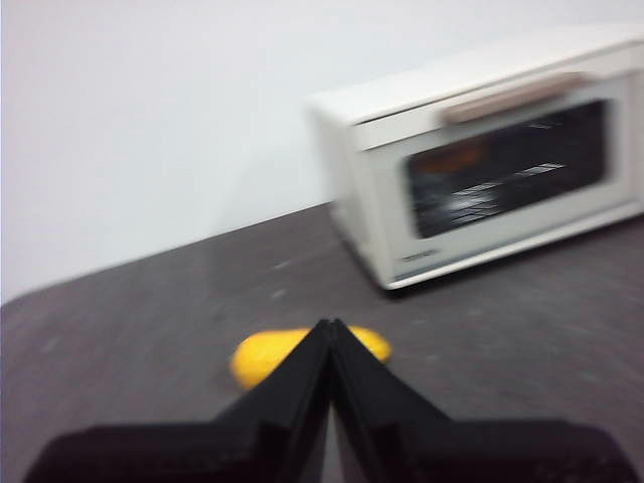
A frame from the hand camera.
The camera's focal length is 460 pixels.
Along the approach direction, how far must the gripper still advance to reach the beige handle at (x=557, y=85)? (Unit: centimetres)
approx. 30.9 cm
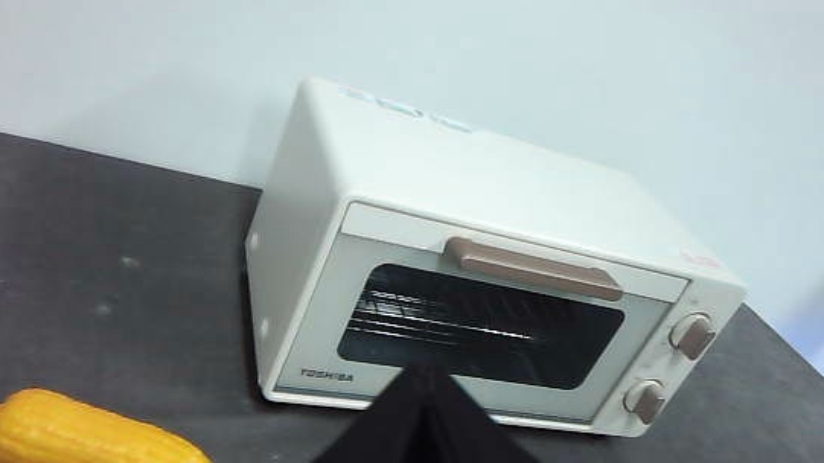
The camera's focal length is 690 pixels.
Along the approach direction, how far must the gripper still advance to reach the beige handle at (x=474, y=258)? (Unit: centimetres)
approx. 30.7 cm
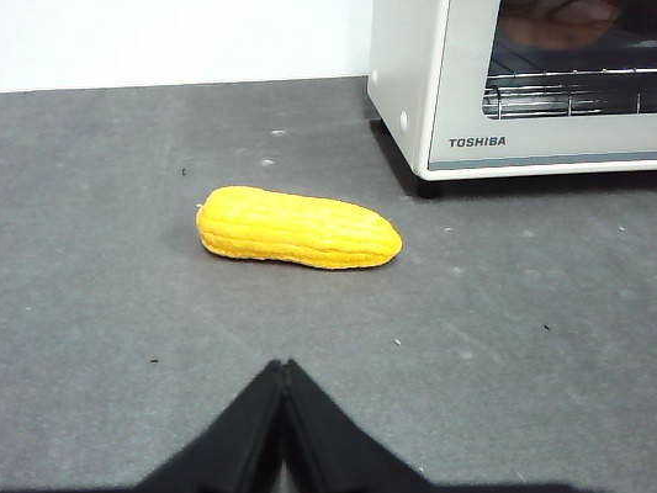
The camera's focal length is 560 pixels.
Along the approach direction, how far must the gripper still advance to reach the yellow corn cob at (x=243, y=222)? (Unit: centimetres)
approx. 23.7 cm
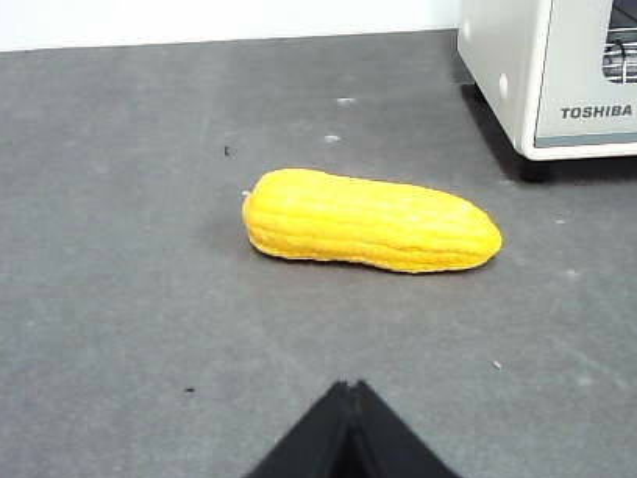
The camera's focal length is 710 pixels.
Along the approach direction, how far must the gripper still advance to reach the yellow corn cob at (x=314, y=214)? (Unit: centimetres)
approx. 23.7 cm
